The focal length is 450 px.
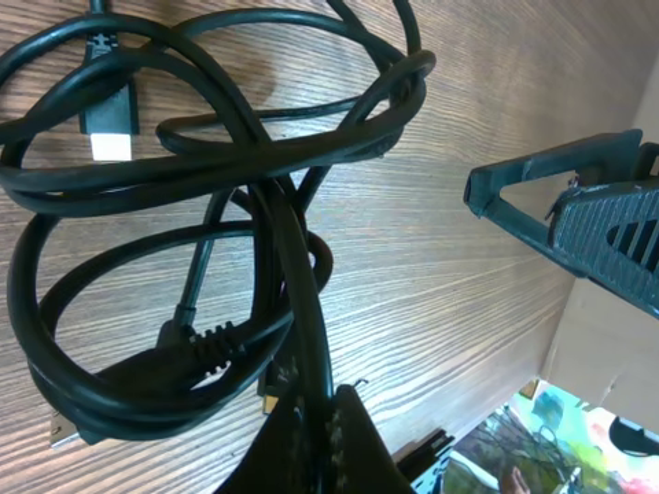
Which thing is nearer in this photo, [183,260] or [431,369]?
[183,260]

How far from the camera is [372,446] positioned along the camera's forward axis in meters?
0.07

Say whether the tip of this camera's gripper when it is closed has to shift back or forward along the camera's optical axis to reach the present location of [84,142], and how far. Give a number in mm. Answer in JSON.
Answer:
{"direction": "forward", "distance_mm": 75}

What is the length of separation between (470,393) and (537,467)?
1975 millimetres

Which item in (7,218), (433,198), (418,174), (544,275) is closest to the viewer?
(7,218)

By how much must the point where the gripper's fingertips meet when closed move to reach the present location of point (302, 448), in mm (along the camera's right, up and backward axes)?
(-2, 1, 23)

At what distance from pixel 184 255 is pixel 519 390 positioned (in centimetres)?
74.5

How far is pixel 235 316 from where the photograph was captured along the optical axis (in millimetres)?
256

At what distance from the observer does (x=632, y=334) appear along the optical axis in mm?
750

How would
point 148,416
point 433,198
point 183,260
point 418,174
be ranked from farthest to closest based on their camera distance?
point 433,198
point 418,174
point 183,260
point 148,416

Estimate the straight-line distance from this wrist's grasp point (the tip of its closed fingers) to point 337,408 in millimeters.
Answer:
16

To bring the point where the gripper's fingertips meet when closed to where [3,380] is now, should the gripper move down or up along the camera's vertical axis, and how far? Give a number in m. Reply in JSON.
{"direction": "down", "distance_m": 0.021}

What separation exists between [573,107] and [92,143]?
0.52 m

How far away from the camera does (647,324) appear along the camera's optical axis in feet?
2.41

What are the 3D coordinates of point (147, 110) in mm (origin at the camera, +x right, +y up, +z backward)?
(-75, 57, -183)

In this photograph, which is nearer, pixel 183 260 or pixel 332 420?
pixel 332 420

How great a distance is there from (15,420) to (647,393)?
0.89 meters

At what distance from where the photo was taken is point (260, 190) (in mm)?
109

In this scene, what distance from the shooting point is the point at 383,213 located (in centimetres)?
32.4

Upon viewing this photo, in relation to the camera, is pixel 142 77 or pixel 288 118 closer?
pixel 142 77

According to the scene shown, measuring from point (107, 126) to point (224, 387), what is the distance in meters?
0.12

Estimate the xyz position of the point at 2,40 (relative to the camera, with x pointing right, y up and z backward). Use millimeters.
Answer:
(-107, 68, -143)

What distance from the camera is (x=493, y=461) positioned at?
89.98 inches

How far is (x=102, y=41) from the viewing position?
6.12 inches

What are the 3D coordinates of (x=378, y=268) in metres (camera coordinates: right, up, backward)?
(0.037, -0.016, -0.344)

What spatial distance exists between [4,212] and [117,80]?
0.06 metres

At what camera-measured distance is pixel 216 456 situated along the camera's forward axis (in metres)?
0.28
